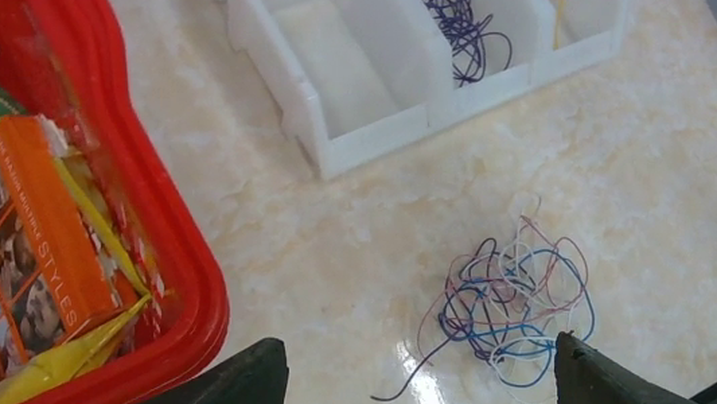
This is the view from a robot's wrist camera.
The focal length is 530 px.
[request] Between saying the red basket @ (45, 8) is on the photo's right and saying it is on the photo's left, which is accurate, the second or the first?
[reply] The second.
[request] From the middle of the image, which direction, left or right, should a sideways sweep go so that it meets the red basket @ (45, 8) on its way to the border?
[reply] Left.
